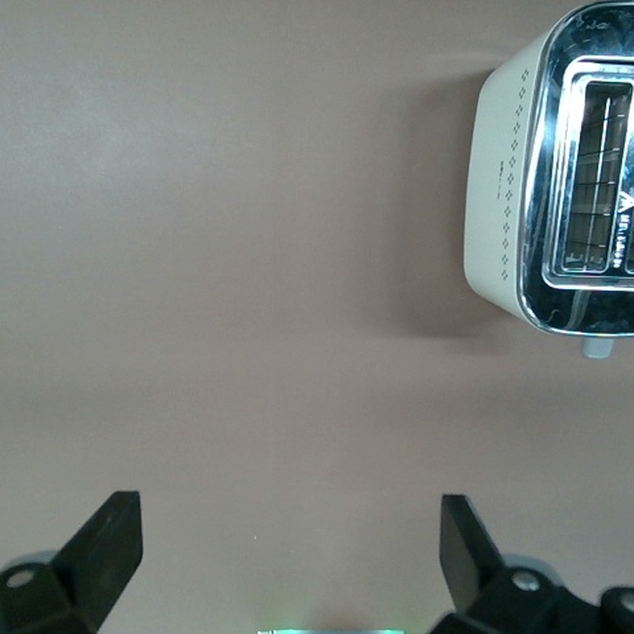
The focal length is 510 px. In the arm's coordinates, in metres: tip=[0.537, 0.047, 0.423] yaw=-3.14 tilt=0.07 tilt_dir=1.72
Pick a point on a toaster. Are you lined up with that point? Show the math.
Toaster: at (604, 131)
Going straight down, the gripper lands at: (312, 301)
Gap right in the image: about 0.231 m
Gap up in the image: about 0.156 m
Image right, in the arm's axes = (cos(yaw), sin(yaw)) = (cos(-3.14), sin(-3.14)) = (-1.000, -0.002)
Image up, in the arm's axes = (-sin(yaw), cos(yaw)) = (0.002, -1.000)
Move = gap right * image right + gap up * image up = 0.231 * (-1.000, -0.002) + 0.156 * (0.002, -1.000) = (-0.231, -0.156) m
Goal = tip + move = (0.537, 0.047) + (-0.231, -0.156) = (0.306, -0.109) m
Length of the move = sqrt((-0.231)^2 + (-0.156)^2) = 0.279 m
Lined up (within 0.02 m)? 0.279 >= 0.02, so no
